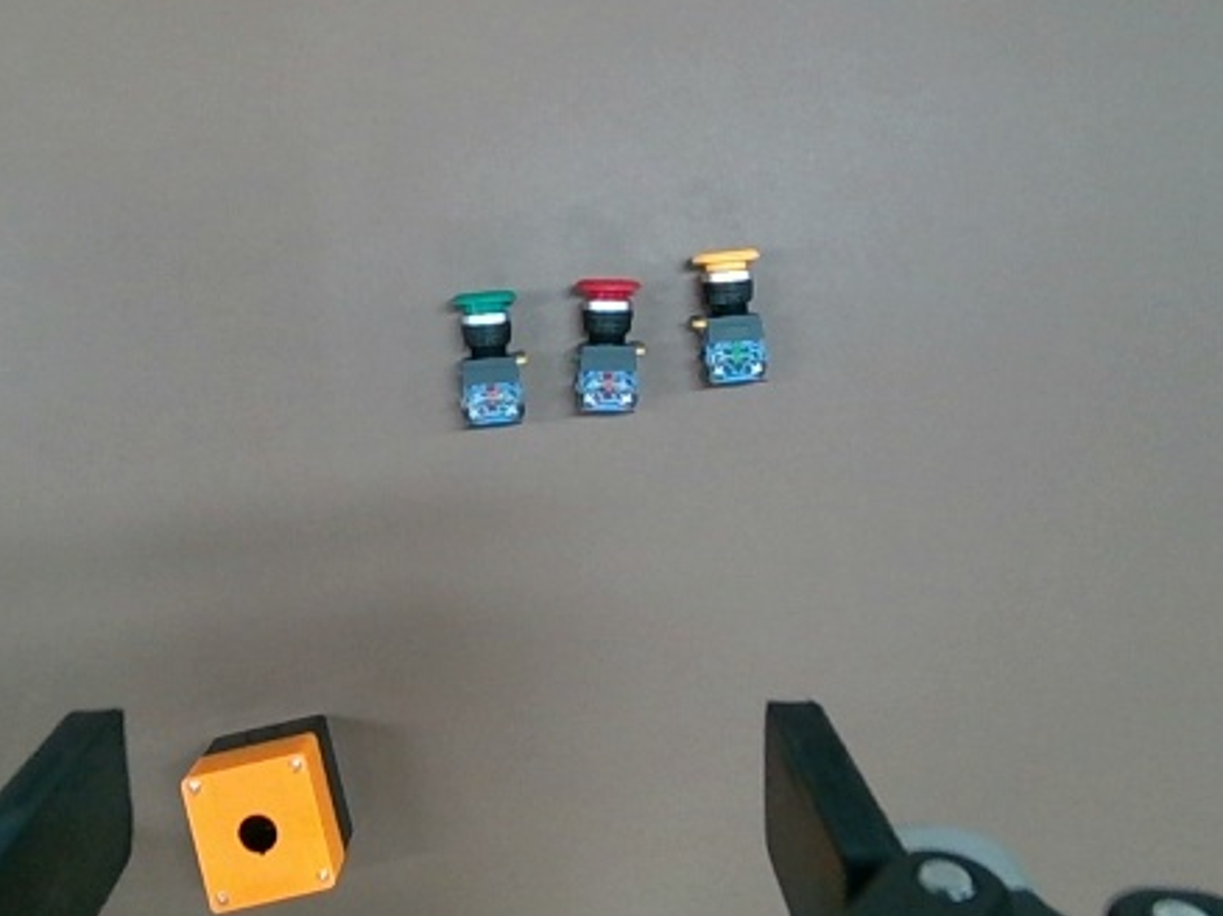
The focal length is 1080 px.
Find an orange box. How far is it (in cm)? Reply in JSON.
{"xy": [266, 794], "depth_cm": 59.5}
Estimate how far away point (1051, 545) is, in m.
0.647
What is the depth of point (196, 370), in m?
0.656
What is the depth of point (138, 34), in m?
0.654
